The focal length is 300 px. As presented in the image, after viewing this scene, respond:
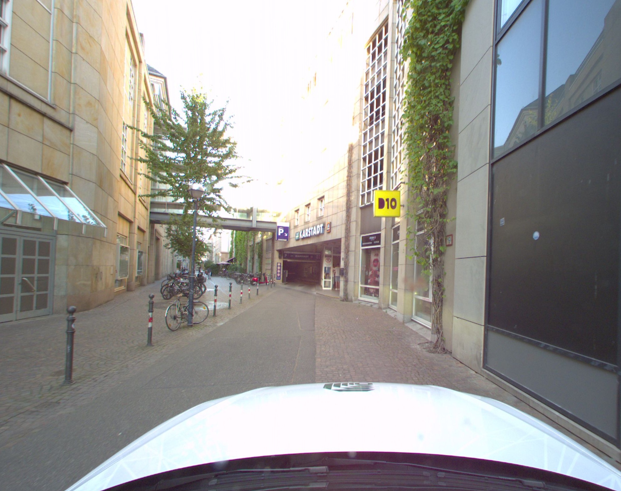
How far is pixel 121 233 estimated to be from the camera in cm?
1659

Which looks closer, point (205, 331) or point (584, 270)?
point (584, 270)

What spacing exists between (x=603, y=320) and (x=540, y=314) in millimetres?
813

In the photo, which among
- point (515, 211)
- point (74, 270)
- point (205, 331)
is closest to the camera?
point (515, 211)

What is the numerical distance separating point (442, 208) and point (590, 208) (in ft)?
11.5

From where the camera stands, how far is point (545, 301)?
2.90 metres

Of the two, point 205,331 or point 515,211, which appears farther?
point 205,331

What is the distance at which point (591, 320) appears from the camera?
231 centimetres

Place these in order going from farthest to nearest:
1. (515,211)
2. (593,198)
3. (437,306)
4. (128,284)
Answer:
(128,284), (437,306), (515,211), (593,198)

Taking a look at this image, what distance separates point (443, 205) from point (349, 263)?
9249 mm

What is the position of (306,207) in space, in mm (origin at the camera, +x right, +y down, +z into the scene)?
(-109, -2666, 22152)

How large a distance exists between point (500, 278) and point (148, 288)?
866 inches

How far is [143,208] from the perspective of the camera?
22.2 meters

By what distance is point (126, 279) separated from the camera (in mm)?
17985

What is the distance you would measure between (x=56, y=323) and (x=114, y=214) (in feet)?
21.5

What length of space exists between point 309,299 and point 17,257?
34.1ft

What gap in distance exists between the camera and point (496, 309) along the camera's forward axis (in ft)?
12.4

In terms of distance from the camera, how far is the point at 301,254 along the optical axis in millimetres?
29405

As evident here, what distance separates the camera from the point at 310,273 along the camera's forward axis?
34440mm

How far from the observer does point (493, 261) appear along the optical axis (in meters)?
3.99

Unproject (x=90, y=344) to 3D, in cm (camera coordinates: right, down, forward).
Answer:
(-440, 201, 655)

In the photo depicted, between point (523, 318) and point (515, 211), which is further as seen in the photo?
point (515, 211)

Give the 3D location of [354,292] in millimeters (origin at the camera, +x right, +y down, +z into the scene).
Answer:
(2223, 2299, 14534)
